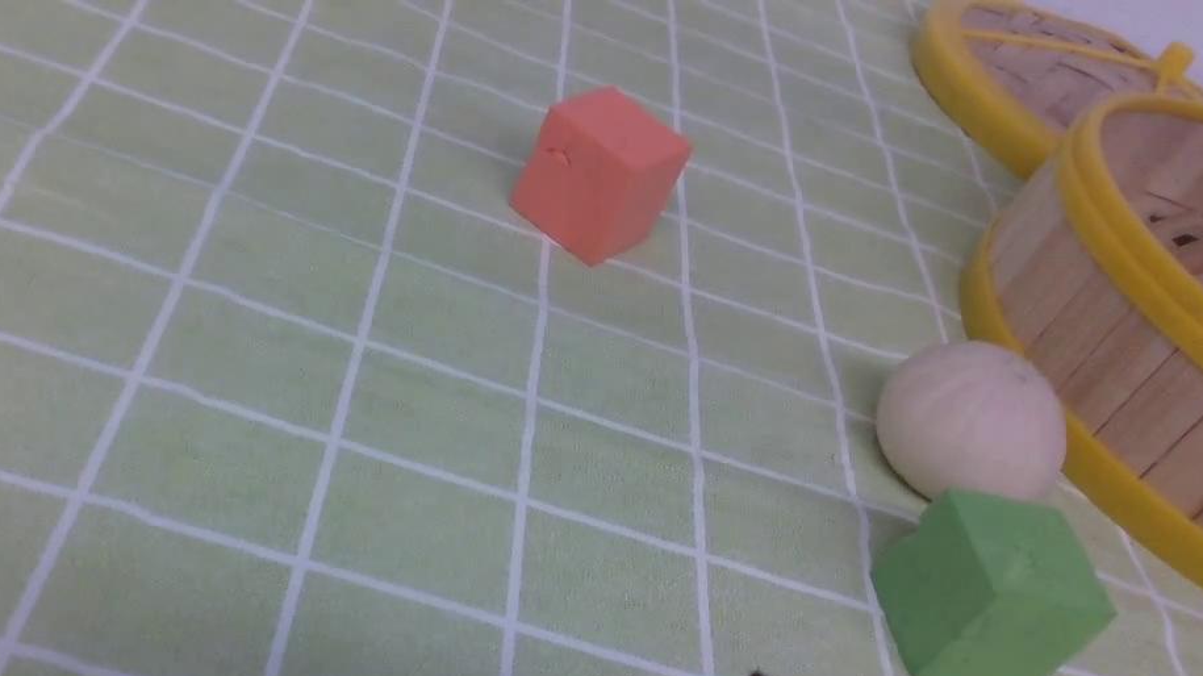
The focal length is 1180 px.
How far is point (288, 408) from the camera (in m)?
0.284
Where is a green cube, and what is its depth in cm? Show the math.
Position in the image: (993, 596)
Endpoints: (903, 664), (1068, 524)
Size in the image = √((1068 − 903)² + (664 − 524)²) = 216 px
Actual size ≈ 5.2 cm
Depth = focal length × actual size / size in the image = 1180 × 5.2 / 216 = 28.4 cm
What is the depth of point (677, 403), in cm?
33.4
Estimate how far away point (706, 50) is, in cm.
50.7
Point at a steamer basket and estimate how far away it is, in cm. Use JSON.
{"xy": [1122, 267], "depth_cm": 35.3}
